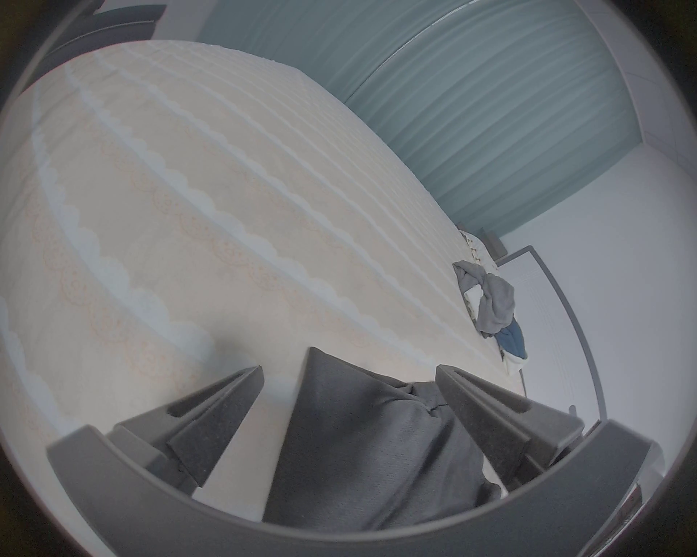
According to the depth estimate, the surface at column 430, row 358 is 21.3 centimetres from the camera.
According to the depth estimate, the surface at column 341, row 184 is 25.6 centimetres from the camera.
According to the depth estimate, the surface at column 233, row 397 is 6.1 centimetres from the camera.
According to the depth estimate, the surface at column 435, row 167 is 119.3 centimetres from the camera.
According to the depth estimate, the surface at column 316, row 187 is 21.0 centimetres from the camera.
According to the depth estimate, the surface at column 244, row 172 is 14.5 centimetres from the camera.
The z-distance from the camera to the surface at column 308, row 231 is 16.8 centimetres.
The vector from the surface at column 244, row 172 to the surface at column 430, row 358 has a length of 28.8 centimetres.
